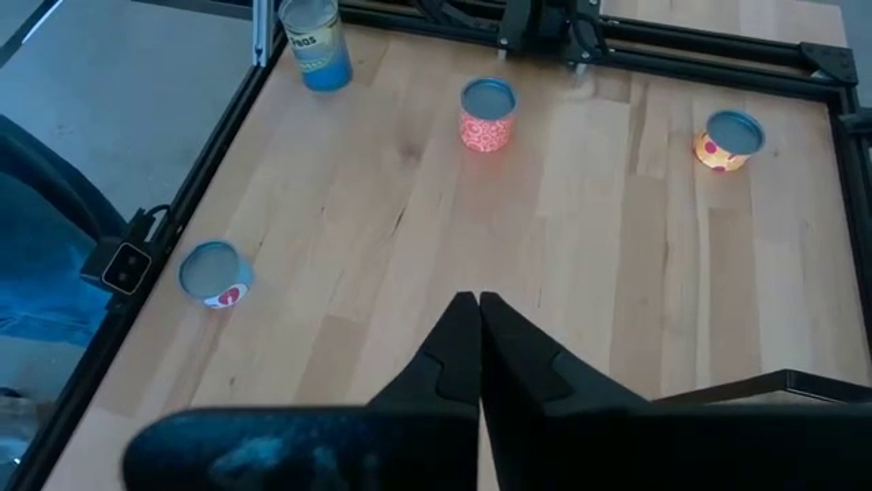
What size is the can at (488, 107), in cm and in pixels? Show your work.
Physical size ~ 8.1 cm
Endpoints: (488, 78), (488, 150)
Apparent size = 150 - 78 = 72 px
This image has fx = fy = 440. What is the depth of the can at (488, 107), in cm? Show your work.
Depth = focal length * physical size / apparent size = 440 * 8.1 / 72 = 49.5 cm
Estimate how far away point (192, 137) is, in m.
1.592
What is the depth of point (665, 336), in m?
0.433
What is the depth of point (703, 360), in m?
0.422
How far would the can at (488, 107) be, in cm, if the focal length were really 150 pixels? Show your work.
Depth = focal length * physical size / apparent size = 150 * 8.1 / 72 = 16.9 cm
